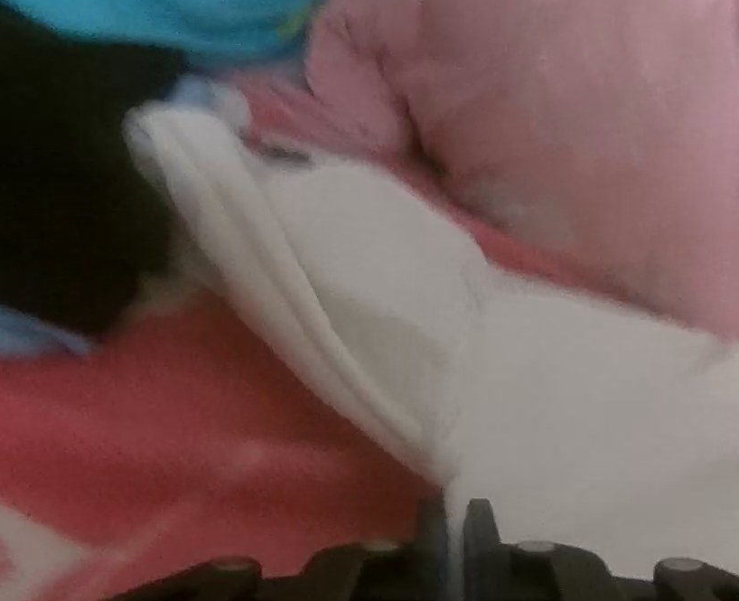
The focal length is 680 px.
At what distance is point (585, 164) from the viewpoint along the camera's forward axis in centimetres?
32.1

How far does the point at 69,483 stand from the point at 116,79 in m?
0.18

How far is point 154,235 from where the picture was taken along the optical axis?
0.611ft

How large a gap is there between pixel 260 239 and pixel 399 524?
89 millimetres

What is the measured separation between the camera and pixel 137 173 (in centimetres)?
19.4

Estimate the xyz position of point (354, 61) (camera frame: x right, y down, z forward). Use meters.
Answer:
(-0.011, -0.134, 0.361)

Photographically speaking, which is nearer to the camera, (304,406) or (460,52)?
(304,406)

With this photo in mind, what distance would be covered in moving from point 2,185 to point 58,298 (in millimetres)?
37

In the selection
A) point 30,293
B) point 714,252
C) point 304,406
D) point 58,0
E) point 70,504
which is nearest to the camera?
point 70,504

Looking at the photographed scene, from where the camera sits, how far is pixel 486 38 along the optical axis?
1.009ft

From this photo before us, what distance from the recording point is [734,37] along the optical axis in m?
0.32

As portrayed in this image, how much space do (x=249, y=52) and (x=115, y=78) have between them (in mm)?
107

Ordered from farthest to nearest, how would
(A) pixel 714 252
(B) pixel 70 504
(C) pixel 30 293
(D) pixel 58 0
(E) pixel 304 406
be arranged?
(A) pixel 714 252 → (D) pixel 58 0 → (E) pixel 304 406 → (C) pixel 30 293 → (B) pixel 70 504

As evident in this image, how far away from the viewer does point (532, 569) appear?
9.3cm

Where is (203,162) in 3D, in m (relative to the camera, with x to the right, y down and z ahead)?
(-0.052, -0.043, 0.201)

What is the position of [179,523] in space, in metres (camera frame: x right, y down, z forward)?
(-0.045, 0.050, 0.143)

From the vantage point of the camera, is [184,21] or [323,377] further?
[184,21]

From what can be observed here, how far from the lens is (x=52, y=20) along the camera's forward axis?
0.30 m

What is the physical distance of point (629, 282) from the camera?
352 millimetres

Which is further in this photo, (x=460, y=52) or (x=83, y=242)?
(x=460, y=52)

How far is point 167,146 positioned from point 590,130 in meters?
0.21

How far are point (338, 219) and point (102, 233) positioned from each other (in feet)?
0.28

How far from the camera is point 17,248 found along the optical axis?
0.535 ft
